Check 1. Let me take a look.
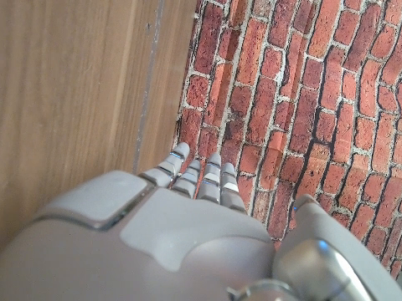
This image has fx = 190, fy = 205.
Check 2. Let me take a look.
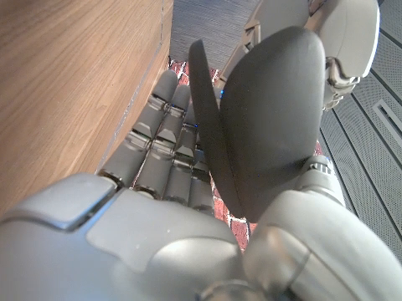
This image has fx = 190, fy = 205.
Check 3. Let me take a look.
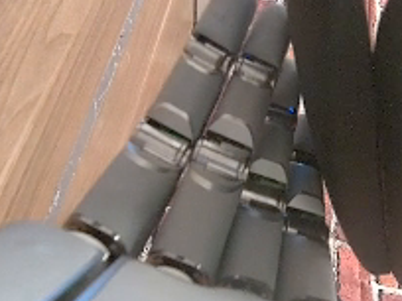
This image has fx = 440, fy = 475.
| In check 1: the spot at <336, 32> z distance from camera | 54.4 cm |
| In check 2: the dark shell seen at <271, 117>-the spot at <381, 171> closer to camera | the dark shell seen at <271, 117> |
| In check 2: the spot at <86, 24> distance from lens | 22.6 cm |
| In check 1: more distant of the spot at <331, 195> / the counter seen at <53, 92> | the spot at <331, 195> |
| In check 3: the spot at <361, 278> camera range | 61.6 cm |
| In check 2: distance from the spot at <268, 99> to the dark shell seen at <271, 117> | 0.9 cm |
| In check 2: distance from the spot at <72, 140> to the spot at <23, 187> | 8.2 cm |
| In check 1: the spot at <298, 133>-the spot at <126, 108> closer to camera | the spot at <126, 108> |
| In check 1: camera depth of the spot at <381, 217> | 54.2 cm |
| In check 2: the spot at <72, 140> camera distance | 23.9 cm |
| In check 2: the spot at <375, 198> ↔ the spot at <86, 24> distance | 177.7 cm |
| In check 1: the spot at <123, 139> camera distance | 25.7 cm |
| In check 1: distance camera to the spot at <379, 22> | 53.0 cm |
